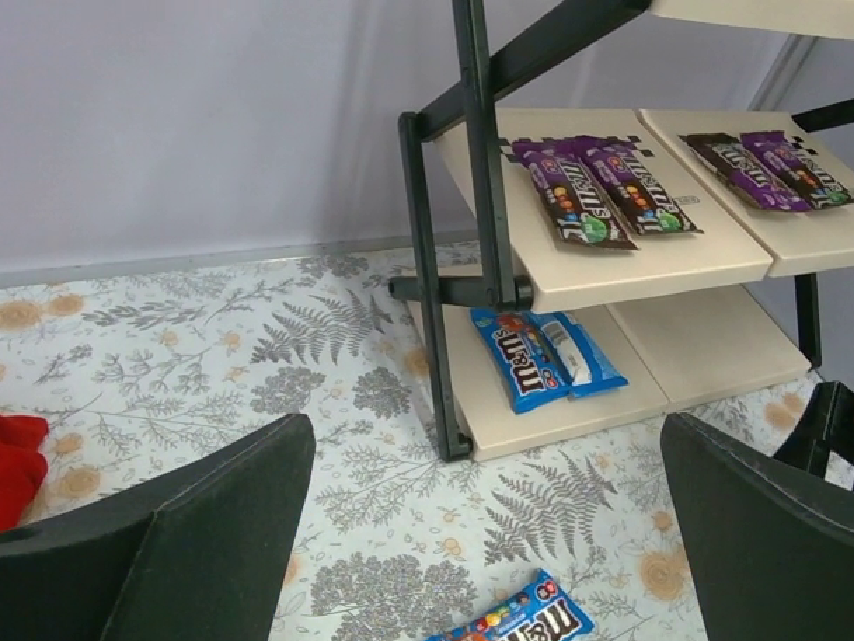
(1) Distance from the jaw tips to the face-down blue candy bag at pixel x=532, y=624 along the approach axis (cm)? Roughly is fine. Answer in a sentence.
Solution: In the gripper's forward direction, the gap from the tips to the face-down blue candy bag at pixel x=532, y=624 measures 5 centimetres.
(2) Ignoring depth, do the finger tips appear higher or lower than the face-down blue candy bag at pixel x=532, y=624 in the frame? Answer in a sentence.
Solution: The finger tips are higher in the frame.
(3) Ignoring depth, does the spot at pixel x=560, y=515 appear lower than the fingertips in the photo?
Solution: Yes.
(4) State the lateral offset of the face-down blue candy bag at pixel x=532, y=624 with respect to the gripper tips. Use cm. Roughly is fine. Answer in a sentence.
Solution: Lining my fingers up with the face-down blue candy bag at pixel x=532, y=624 takes a sideways move of 3 centimetres to the right.
